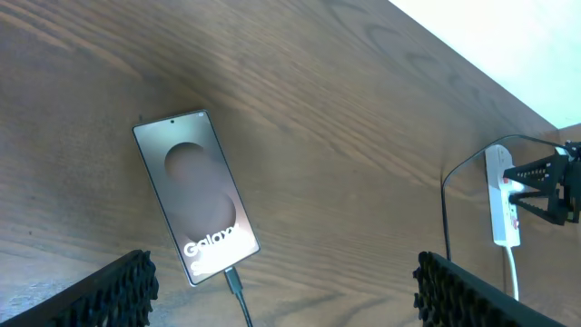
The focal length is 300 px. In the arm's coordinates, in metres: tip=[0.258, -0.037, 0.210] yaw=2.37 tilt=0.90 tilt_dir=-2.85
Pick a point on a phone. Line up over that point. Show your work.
Phone: pixel (184, 160)
Going straight down, the gripper lands at: (168, 257)
Offset right in the picture ≈ 0.001 m
Offset up in the picture ≈ 0.092 m
Picture right, in the arm's axes = (cos(yaw), sin(yaw)) = (cos(2.37), sin(2.37)) = (-0.717, 0.697)
Picture up, in the arm's axes = (-sin(yaw), cos(yaw)) = (-0.697, -0.717)
Move = offset right × picture right + offset up × picture up = 0.001 × (-0.717, 0.697) + 0.092 × (-0.697, -0.717) = (-0.065, -0.065) m
New position = tip + move = (0.258, -0.037) + (-0.065, -0.065) = (0.193, -0.102) m
Distance to move = √((-0.065)² + (-0.065)²) = 0.092 m
Lined up before the move (within 0.02 m)? 0.092 ≥ 0.02, so no
